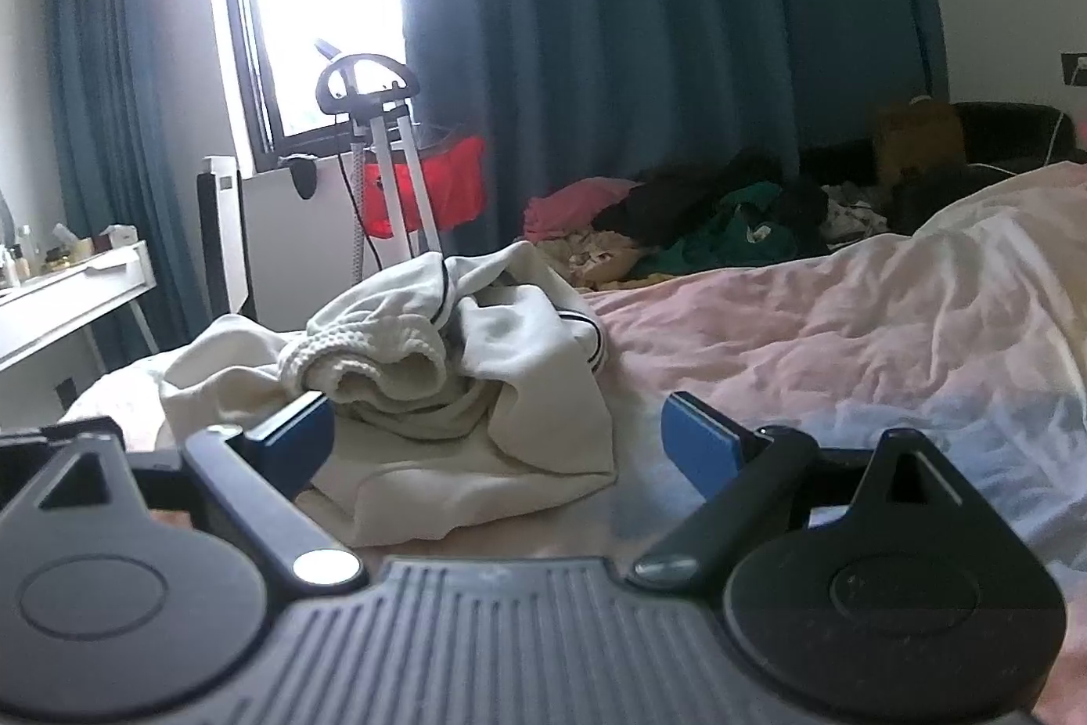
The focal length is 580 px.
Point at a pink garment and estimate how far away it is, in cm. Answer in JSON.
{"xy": [565, 212], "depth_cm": 154.3}
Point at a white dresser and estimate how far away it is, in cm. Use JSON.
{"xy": [8, 329], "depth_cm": 110.5}
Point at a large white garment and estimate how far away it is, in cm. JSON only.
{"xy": [417, 346], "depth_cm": 42.7}
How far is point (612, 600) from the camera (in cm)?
5.2
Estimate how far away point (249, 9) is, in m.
1.859
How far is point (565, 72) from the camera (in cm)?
165.0
